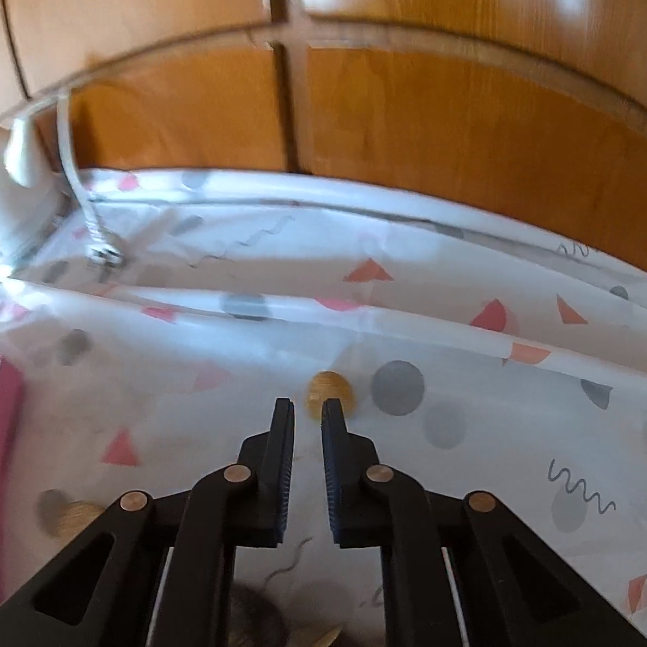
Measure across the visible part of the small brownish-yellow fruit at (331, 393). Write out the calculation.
Physical span ≈ 2.3 cm
Endpoints: (307, 398), (352, 390)
Span in the image = √((352 - 307)² + (398 - 390)²) = 46 px
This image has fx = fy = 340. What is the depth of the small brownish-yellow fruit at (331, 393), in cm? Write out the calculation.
Distance from the camera = focal length × physical span / span in the image = 340 × 2.3 / 46 = 17.0 cm
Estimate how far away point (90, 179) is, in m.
0.320
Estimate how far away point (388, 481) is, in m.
0.072
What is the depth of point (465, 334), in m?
0.165
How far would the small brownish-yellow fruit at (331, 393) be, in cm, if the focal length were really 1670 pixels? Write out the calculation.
Distance from the camera = focal length × physical span / span in the image = 1670 × 2.3 / 46 = 83.5 cm
